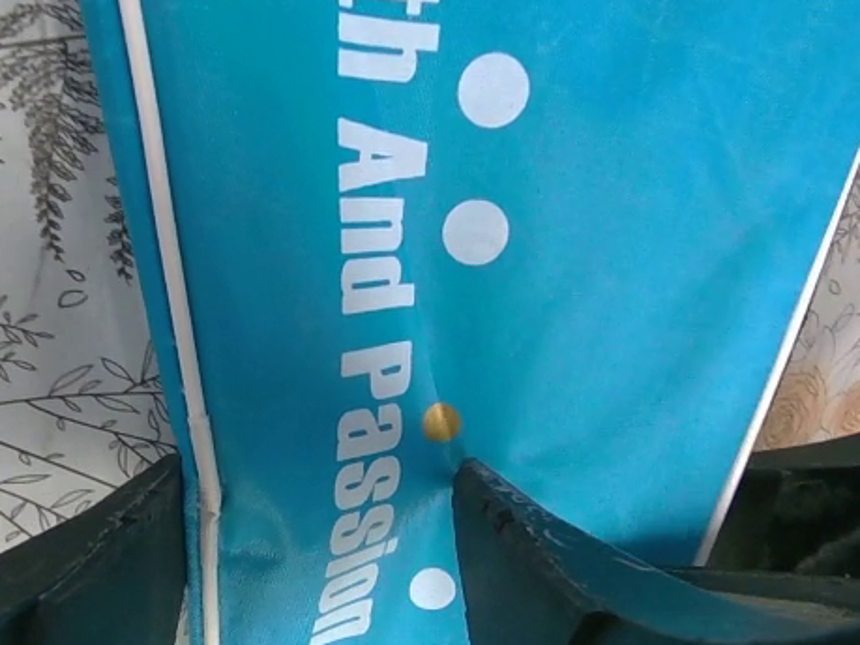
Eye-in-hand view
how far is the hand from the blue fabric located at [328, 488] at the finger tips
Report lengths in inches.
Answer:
0.3 inches
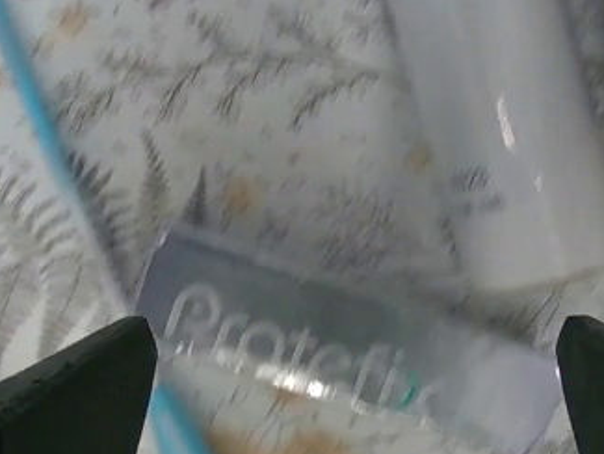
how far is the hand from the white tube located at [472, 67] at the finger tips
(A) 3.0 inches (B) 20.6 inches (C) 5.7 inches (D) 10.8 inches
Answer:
(C)
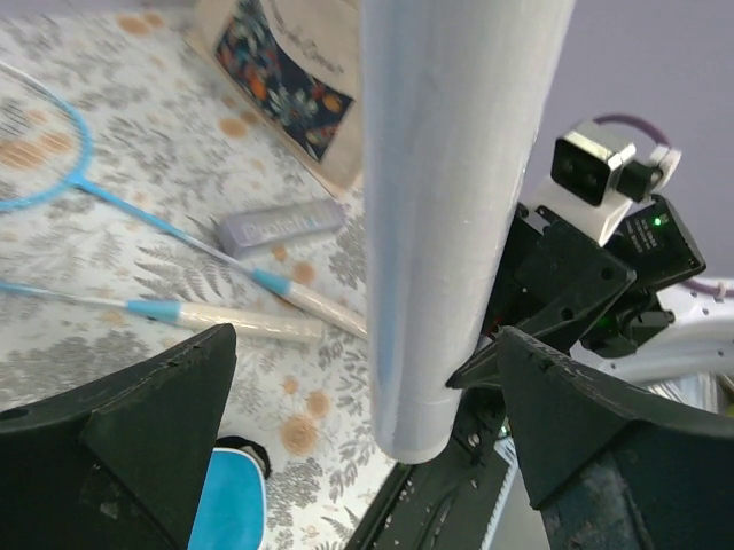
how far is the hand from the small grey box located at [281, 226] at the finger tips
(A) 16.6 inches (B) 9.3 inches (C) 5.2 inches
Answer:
(A)
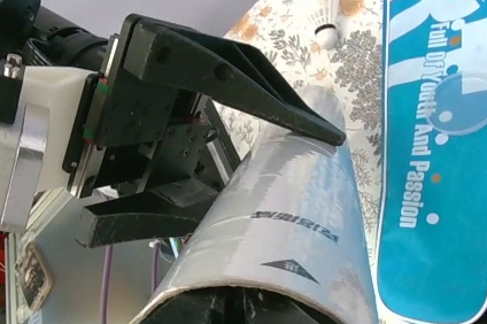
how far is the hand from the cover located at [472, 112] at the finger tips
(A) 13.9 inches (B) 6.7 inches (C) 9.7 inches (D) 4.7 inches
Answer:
(A)
